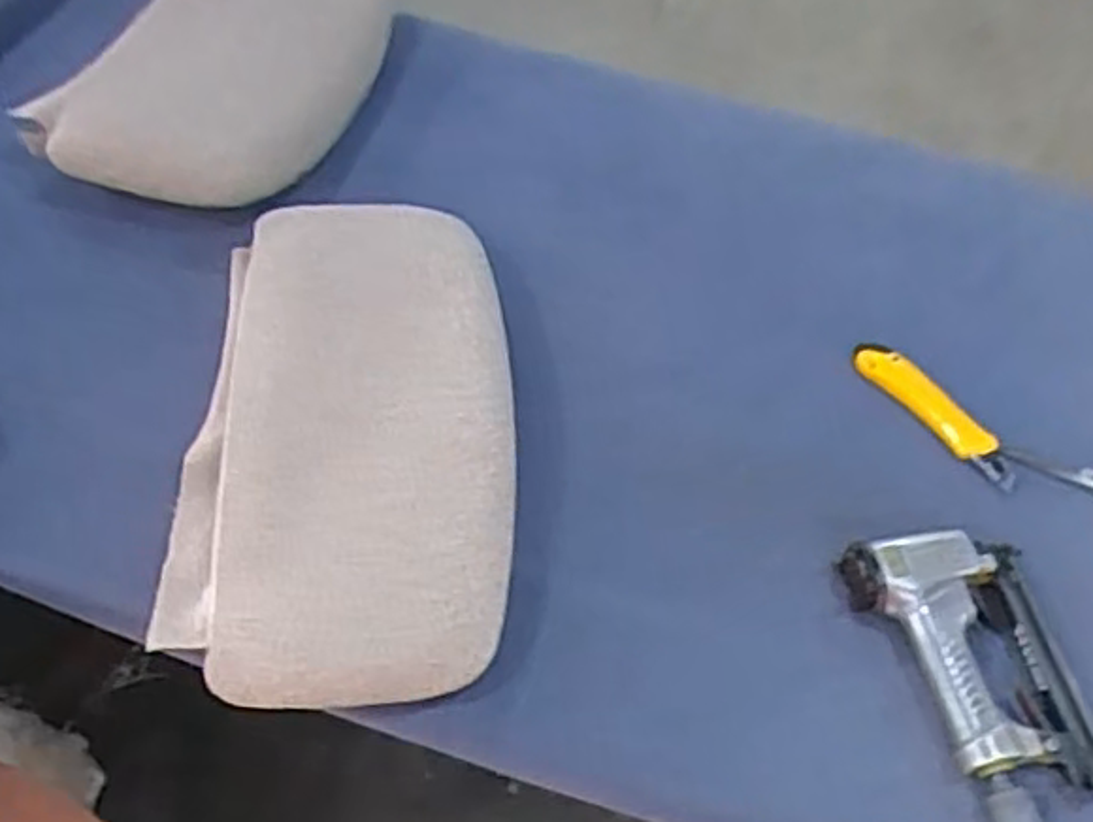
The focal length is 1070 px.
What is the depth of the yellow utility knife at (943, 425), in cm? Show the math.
Edge pixels: (857, 346), (1013, 478)
Physical size parallel to the image plane ~ 17.1 cm
Size in the image = sqrt((1013 - 857)**2 + (478 - 346)**2) = 204 px
Distance from the camera = focal length * physical size / size in the image = 1070 * 17.1 / 204 = 89.7 cm
